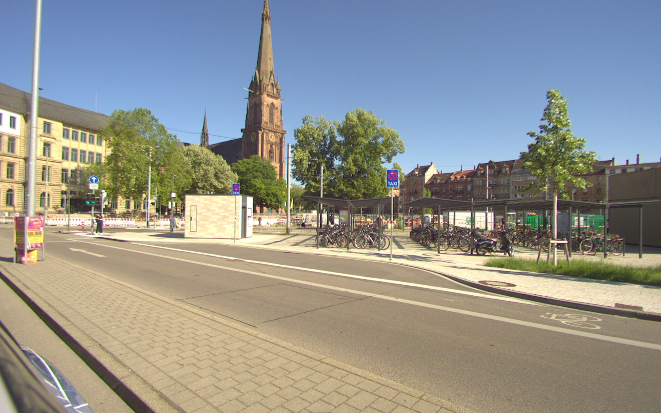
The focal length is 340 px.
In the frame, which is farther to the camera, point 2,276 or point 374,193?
point 374,193

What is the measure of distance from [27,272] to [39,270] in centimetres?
36

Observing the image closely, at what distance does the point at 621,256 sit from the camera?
623 inches

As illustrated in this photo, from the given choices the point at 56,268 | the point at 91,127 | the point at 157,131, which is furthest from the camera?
the point at 91,127

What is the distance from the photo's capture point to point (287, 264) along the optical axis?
11.5 meters

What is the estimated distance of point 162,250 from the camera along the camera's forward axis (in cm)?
1563

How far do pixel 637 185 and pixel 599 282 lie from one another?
61.3 feet

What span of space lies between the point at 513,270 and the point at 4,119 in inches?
3170

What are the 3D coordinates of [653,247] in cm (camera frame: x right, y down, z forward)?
(1883, 239, 1973)

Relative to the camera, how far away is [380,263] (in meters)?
11.5

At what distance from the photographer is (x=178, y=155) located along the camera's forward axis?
65.2 meters

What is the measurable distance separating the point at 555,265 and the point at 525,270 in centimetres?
85

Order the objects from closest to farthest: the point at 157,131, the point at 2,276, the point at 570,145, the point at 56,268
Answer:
1. the point at 2,276
2. the point at 56,268
3. the point at 570,145
4. the point at 157,131

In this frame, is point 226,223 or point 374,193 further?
point 374,193

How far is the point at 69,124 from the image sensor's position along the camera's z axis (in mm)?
68478

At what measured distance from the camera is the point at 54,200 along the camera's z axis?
218 ft

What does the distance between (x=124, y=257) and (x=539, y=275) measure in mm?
13544

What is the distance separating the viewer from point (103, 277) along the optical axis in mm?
7263

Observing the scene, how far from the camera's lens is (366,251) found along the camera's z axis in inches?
653

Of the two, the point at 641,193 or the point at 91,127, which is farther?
the point at 91,127

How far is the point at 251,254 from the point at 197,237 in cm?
966

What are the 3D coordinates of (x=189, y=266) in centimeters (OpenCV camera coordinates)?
(-413, 180, 1046)

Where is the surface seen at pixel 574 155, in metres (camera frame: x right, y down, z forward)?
(7.86, -1.52, 10.83)
